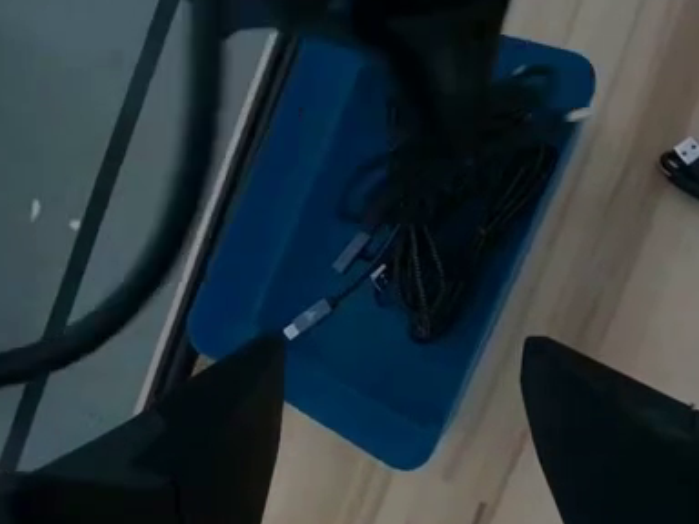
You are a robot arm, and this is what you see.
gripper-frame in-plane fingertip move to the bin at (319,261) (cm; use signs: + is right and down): [-4.2, 9.2]
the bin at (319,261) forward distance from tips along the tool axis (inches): 12.6
